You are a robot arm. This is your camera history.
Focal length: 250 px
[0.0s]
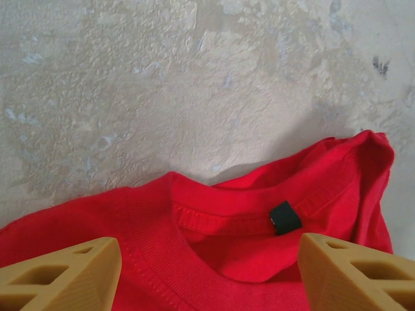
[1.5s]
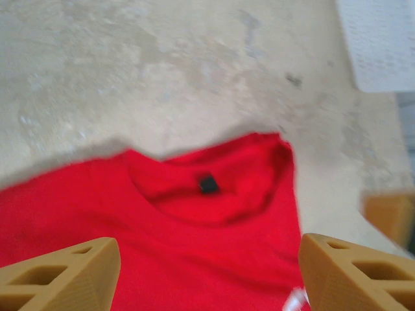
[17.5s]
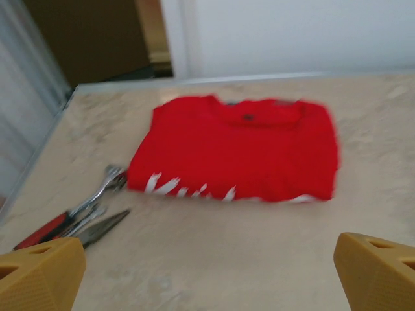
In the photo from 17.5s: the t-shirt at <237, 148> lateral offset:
Right by 3.8 centimeters.
